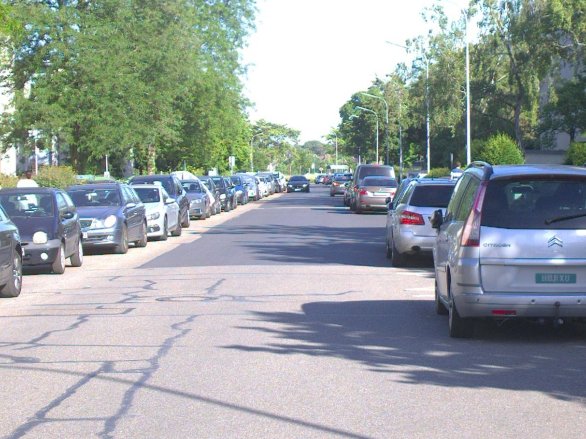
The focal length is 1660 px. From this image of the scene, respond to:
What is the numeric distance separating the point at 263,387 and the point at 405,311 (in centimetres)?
702

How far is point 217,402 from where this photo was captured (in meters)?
10.9

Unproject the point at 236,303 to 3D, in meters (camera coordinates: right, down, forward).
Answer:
(-0.66, 0.99, 19.58)

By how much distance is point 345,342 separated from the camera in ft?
49.0

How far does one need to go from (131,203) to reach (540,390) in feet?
78.3

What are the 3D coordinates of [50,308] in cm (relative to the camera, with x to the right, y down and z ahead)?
(-286, 104, 1947)

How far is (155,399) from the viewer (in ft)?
36.3

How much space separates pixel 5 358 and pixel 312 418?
4314mm

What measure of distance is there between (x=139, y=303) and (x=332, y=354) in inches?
251

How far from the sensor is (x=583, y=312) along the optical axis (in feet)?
47.9

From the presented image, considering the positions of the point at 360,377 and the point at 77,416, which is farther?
the point at 360,377

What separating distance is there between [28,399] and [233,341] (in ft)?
13.3

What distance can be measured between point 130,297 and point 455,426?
1130cm

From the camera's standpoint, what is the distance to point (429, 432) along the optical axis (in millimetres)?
9710

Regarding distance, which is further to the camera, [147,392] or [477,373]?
[477,373]

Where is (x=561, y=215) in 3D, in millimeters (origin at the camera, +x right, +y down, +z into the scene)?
(2379, -35, 14687)

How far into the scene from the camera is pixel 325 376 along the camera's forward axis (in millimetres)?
12355

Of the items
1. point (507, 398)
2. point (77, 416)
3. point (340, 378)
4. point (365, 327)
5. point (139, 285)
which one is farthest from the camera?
point (139, 285)

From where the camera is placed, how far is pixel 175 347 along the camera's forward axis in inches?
567

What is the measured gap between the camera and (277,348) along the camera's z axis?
14.5 metres

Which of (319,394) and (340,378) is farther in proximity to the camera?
(340,378)

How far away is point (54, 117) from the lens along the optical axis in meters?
78.9

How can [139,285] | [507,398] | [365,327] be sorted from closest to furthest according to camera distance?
[507,398]
[365,327]
[139,285]
